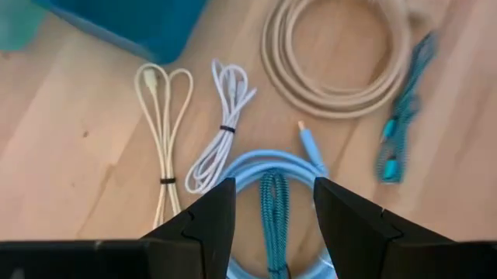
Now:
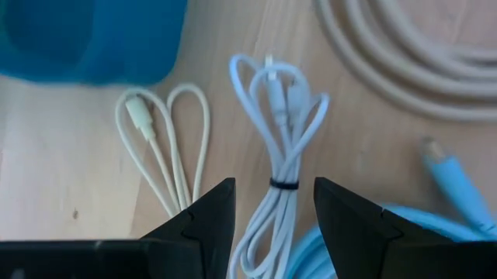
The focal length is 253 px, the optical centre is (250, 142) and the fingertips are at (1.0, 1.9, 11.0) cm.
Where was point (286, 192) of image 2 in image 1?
[228, 132]
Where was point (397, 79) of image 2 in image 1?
[290, 90]
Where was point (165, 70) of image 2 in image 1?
[173, 57]
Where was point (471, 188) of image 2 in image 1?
[313, 144]
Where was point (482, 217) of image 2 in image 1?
[317, 159]
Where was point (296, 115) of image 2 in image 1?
[240, 94]
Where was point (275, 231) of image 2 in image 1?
[216, 156]
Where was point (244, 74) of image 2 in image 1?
[217, 69]
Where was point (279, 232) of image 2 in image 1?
[218, 157]
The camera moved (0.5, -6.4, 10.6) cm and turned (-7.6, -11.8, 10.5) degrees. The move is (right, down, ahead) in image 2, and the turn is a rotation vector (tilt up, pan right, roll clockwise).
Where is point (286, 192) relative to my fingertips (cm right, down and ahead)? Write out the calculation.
In image 1: (228, 132)
Lens distortion: small
Corrected for the turn = (228, 132) rotated by (7.6, 11.8, -10.5) degrees = (276, 97)
Parallax in y = 97 − 192 = -95 px
Pixels from centre = 97 − 142 = -45 px
Depth = (focal length × move down − pixels from centre × move ahead) / parallax = (253 × (-6.4) − (-45) × 10.6) / (-95) = (-1619.2 − (-477)) / (-95) = -1142.2 / (-95) = 12.0 cm
Right of the camera = (x − centre x) × depth / focal length = (286 − 250) × 12.0 / 253 = 1.7 cm
Down from the camera = (y − centre y) × depth / focal length = (192 − 142) × 12.0 / 253 = 2.4 cm
Offset = (right, down, depth) − fingertips = (1.7, 2.4, 12.0) − (1.0, 1.9, 11.0) = (0.7, 0.5, 1.0) cm
Between the fingers? maybe
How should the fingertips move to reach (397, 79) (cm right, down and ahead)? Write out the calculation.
In image 1: (290, 90)
Lens distortion: small
Corrected for the turn = (290, 90) rotated by (7.6, 11.8, -10.5) degrees = (334, 38)
Parallax in x = 334 − 397 = -63 px
Pixels from centre = 334 − 250 = 84 px
Depth = (focal length × move right − pixels from centre × move ahead) / parallax = (253 × 0.5 − 84 × 10.6) / (-63) = (126.5 − 890.4) / (-63) = -763.9 / (-63) = 12.1 cm
Right of the camera = (x − centre x) × depth / focal length = (397 − 250) × 12.1 / 253 = 7.0 cm
Down from the camera = (y − centre y) × depth / focal length = (79 − 142) × 12.1 / 253 = -3.0 cm
Offset = (right, down, depth) − fingertips = (7.0, -3.0, 12.1) − (1.0, 1.9, 11.0) = (6.0, -4.9, 1.1) cm
Between the fingers? no
